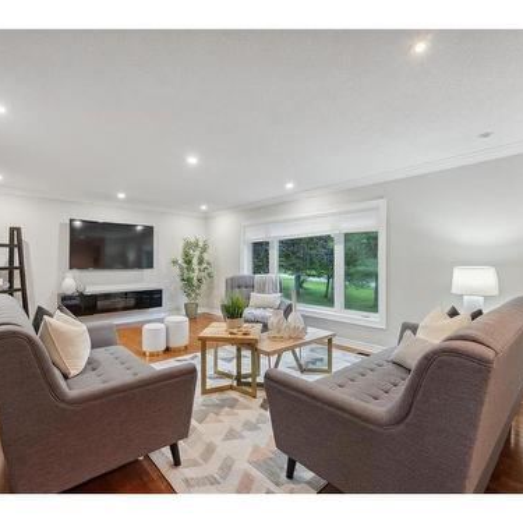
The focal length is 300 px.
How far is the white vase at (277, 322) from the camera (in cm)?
287.8
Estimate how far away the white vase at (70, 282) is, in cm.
493.8
